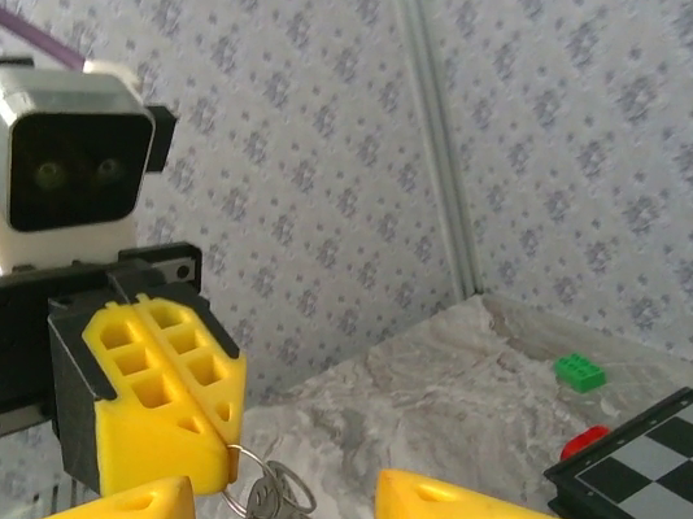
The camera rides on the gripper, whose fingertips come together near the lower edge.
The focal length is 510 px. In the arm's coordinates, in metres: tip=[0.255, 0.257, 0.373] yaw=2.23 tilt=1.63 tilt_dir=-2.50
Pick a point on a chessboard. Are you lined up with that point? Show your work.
Chessboard: at (624, 487)
Going straight down, the gripper lands: below the picture
Error right in the picture: about 0.209 m
Error up in the picture: about 0.260 m
Picture right, in the arm's axes = (cos(yaw), sin(yaw)) = (cos(2.23), sin(2.23)) = (-0.612, 0.790)
Picture up, in the arm's axes = (-sin(yaw), cos(yaw)) = (-0.790, -0.612)
Move = error right * picture right + error up * picture up = 0.209 * (-0.612, 0.790) + 0.260 * (-0.790, -0.612) = (-0.333, 0.006) m
Target = tip + move = (0.255, 0.257) + (-0.333, 0.006) = (-0.078, 0.263) m
Distance to move = sqrt((-0.333)^2 + 0.006^2) = 0.333 m
Lined up (within 0.02 m)? 0.333 >= 0.02, so no
